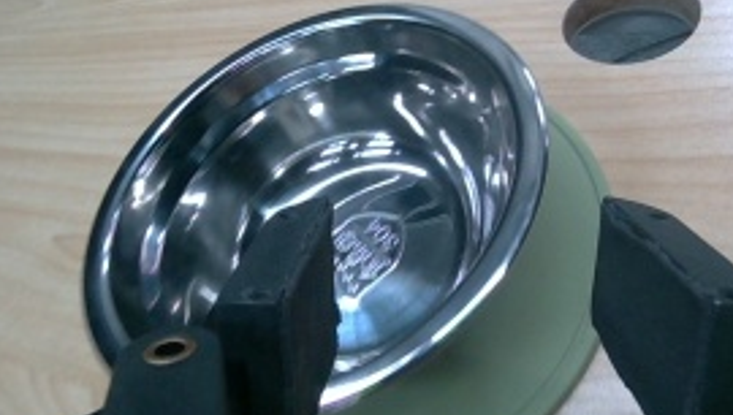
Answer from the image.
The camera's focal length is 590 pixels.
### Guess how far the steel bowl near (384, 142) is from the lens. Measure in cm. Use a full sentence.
The steel bowl near (384, 142) has a depth from the camera of 21.0 centimetres.

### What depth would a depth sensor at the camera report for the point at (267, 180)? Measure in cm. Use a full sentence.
The point at (267, 180) appears at a camera distance of 21.8 centimetres.

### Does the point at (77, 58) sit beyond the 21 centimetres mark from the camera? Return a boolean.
true

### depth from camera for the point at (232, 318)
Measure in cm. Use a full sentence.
Relative to the camera, the point at (232, 318) sits at a depth of 7.3 centimetres.

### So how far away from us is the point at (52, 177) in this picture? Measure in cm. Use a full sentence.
The distance from the camera to the point at (52, 177) is 30.5 centimetres.

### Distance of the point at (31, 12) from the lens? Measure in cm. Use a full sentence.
From the lens, the point at (31, 12) is about 43.5 centimetres away.

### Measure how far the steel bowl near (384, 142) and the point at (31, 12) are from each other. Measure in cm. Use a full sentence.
The estimated distance from the point at (31, 12) to the steel bowl near (384, 142) is 35.0 centimetres.

